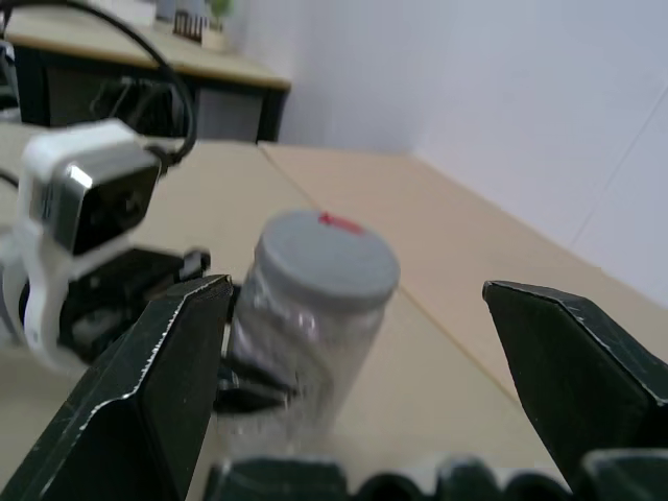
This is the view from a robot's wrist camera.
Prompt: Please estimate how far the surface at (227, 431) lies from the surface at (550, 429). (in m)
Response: about 0.176 metres

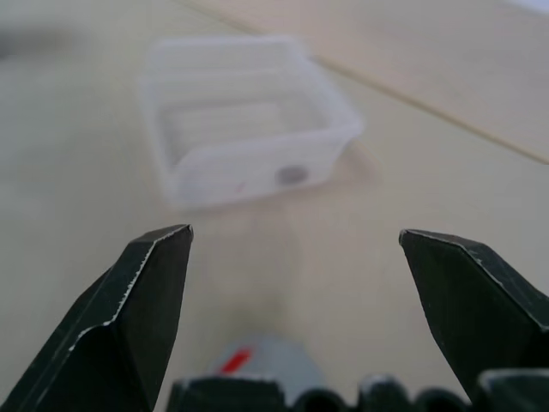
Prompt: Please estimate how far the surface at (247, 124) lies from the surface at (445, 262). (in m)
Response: about 0.187 metres

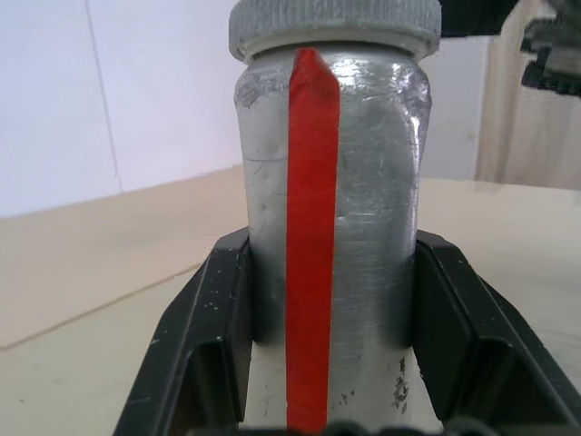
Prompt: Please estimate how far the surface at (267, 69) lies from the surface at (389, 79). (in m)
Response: about 0.023 metres

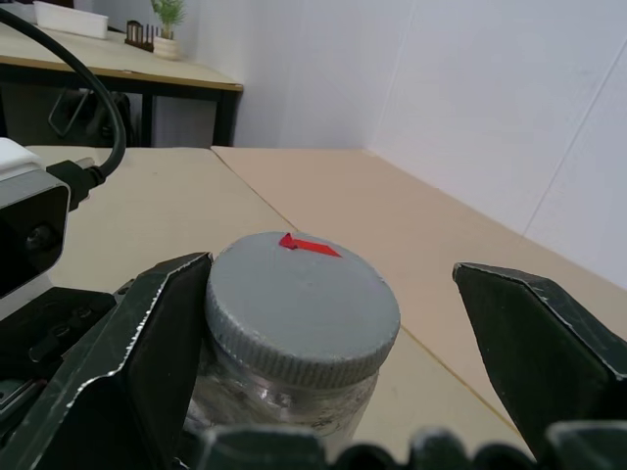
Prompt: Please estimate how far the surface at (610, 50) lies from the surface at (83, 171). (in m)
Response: about 0.758 metres

